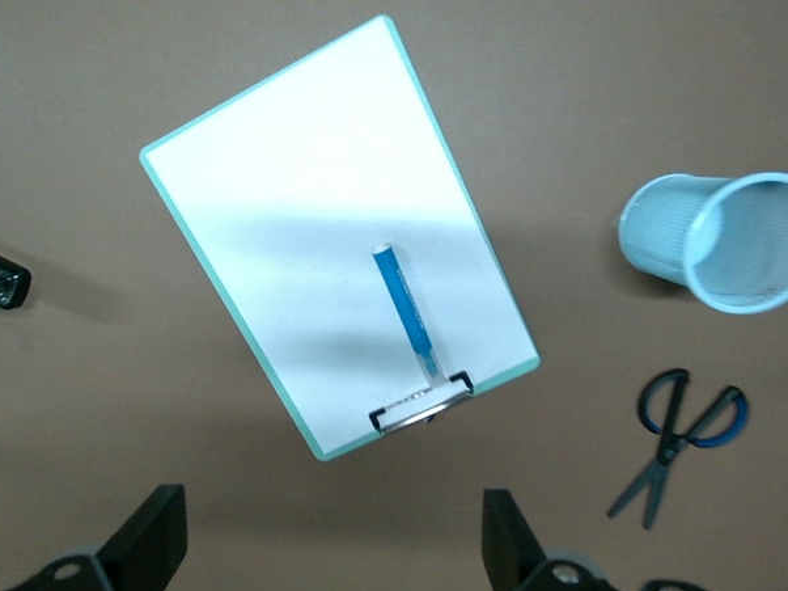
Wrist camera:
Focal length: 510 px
Input: Which direction, right or left, would you tug the cup to get it nearer the middle of the image?
Output: left
Input: Should the gripper head right in the camera's view if it wants to get sideways closer to the cup?
Output: yes
